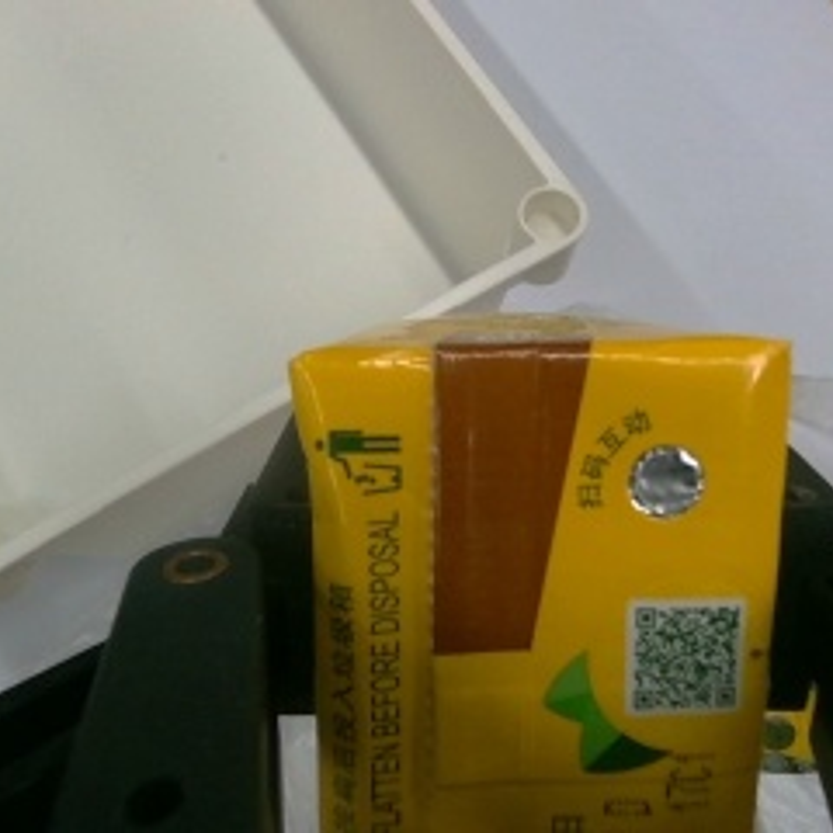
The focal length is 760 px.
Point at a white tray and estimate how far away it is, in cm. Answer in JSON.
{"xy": [116, 196], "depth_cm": 28.7}
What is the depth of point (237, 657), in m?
0.061
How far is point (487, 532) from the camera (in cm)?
7.1
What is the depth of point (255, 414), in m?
0.183
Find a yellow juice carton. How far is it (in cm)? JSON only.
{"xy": [546, 449], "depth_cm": 7.0}
